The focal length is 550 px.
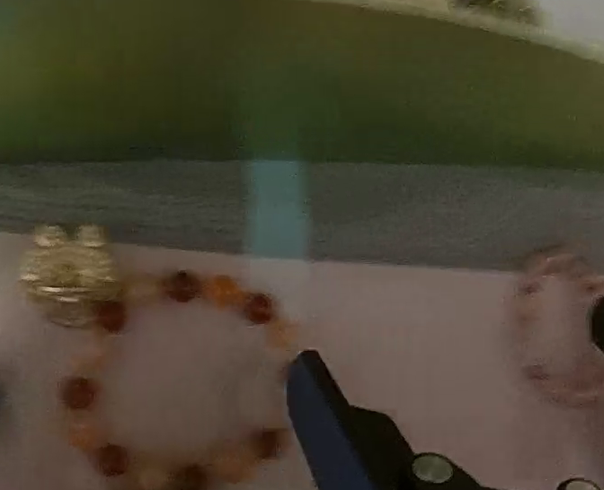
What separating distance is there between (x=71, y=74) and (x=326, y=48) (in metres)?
0.045

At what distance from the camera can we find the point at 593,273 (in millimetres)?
193

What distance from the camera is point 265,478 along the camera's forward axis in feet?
0.422

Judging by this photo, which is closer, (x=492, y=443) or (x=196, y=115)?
(x=196, y=115)

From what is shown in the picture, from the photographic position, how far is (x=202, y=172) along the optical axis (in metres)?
0.137

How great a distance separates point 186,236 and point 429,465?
7.9cm

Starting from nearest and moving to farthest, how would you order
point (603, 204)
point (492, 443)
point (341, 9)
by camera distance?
point (341, 9) → point (492, 443) → point (603, 204)

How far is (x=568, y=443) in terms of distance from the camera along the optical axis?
6.78 inches

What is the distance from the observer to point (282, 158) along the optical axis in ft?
0.476

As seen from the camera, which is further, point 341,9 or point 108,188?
point 108,188

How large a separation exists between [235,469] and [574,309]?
5.22 inches

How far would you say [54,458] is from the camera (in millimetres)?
110

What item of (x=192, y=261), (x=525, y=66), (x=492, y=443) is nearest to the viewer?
(x=525, y=66)

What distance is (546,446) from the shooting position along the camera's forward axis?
0.550ft

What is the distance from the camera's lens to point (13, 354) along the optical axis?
111mm

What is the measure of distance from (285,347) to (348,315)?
20mm

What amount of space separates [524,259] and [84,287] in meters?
0.138

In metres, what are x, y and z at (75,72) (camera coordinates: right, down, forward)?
(-0.038, -0.030, 0.085)

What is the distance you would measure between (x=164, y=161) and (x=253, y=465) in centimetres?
7.9

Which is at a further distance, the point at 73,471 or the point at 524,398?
the point at 524,398

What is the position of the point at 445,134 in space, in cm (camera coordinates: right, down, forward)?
(3.9, -2.8, 14.1)

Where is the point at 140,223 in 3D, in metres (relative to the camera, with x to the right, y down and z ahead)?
(-0.039, -0.005, 0.129)

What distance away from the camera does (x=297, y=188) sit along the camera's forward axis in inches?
5.78
